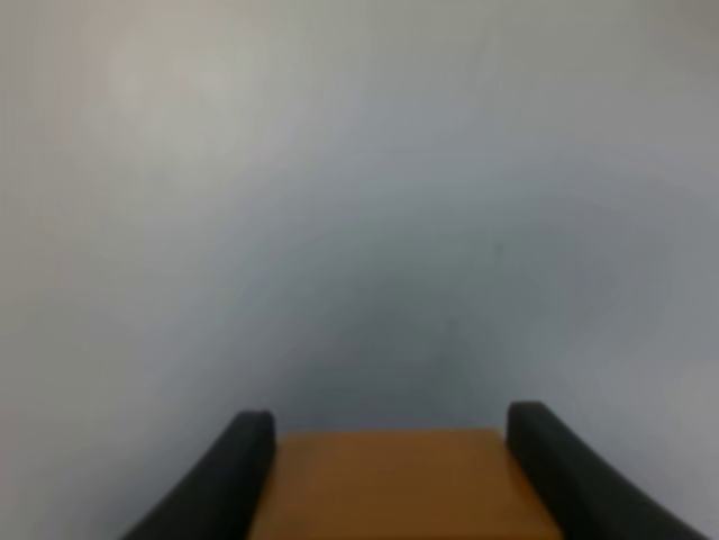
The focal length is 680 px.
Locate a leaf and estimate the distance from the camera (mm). This image doesn't seem to have a leaf in it.
Compare the depth of the small orange matte cube at x=393, y=478 and the spot at pixel x=61, y=241. Which is farther? Reply in plain English. That's the spot at pixel x=61, y=241.
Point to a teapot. I'd need a view that shows the teapot, and this one doesn't.
